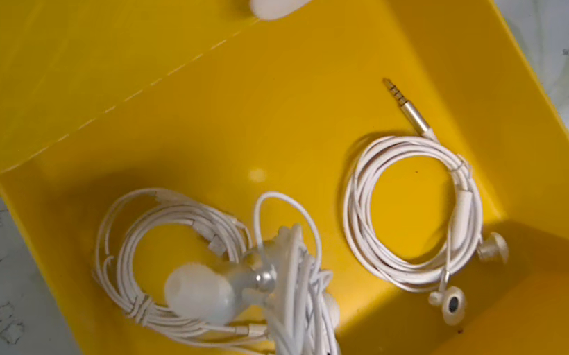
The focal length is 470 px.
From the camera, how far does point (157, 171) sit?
0.661 ft

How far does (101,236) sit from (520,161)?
0.180 metres

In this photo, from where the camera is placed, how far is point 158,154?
0.203 metres

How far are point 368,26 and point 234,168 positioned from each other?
9.5 cm

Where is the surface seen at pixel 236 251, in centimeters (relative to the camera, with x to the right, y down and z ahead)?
(-2.0, 2.9, 19.4)

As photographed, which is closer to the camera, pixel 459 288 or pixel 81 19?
pixel 81 19

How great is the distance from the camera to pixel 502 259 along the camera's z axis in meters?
0.220

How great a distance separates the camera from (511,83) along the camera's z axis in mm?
184

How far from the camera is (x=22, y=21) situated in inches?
3.13

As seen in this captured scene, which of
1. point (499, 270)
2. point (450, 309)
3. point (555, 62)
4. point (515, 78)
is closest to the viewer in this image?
point (515, 78)

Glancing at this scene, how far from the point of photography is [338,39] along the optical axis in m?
0.226

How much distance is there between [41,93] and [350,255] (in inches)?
5.84

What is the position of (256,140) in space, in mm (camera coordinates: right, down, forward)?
(-13, -15, 212)

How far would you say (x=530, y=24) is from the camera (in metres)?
0.253

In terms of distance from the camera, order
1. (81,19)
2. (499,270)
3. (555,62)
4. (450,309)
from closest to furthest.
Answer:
(81,19)
(450,309)
(499,270)
(555,62)

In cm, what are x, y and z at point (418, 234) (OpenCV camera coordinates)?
(6.4, 2.5, 22.1)

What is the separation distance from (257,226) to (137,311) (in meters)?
0.057

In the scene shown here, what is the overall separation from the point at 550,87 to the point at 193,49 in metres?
0.208

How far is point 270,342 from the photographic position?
7.95 inches

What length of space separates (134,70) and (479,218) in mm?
167

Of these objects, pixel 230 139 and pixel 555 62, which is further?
pixel 555 62

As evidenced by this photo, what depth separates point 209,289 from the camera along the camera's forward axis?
14.6 centimetres

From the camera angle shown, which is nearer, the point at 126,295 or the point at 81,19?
the point at 81,19
